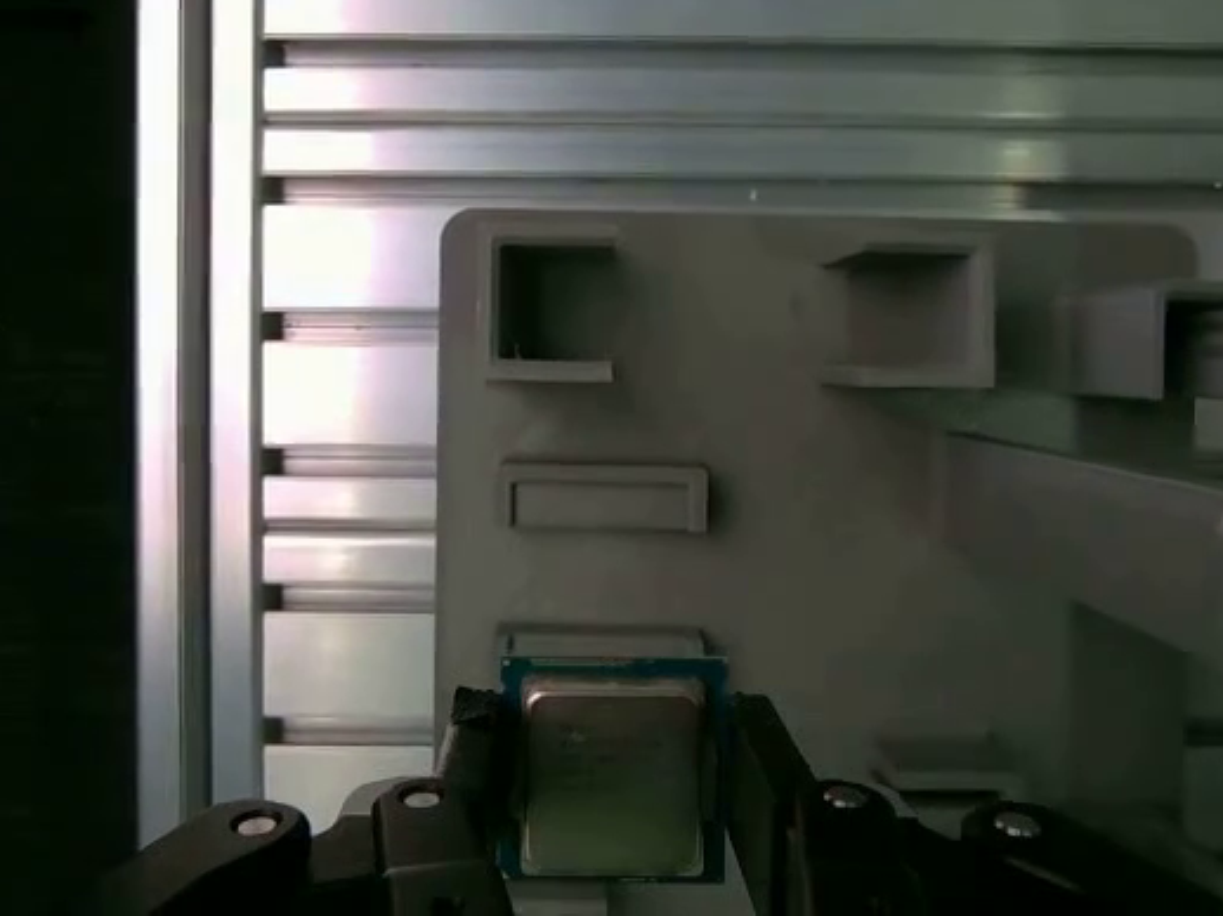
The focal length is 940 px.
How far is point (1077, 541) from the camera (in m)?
0.20
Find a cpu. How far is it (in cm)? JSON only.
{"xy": [612, 770], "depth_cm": 14.6}
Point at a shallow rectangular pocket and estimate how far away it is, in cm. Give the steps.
Position in the image: (603, 499)
Opposite edges: (505, 494), (708, 500)
Size in the image = sqrt((708 - 505)**2 + (500 - 494)**2) = 203 px
True size ~ 5.6 cm
Distance = focal length * true size / size in the image = 940 * 5.6 / 203 = 25.9 cm
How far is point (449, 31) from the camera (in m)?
0.27
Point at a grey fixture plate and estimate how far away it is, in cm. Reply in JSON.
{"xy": [796, 468], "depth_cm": 26.6}
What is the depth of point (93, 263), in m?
1.12
